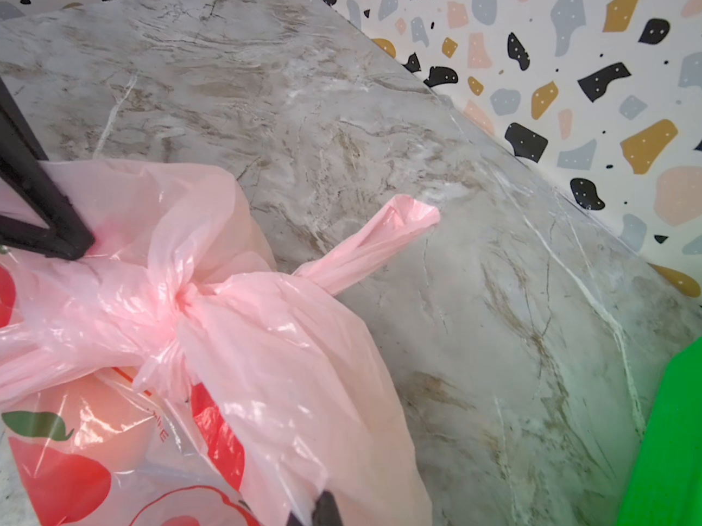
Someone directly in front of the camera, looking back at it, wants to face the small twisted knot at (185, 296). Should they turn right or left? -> right
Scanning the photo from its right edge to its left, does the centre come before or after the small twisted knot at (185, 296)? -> before
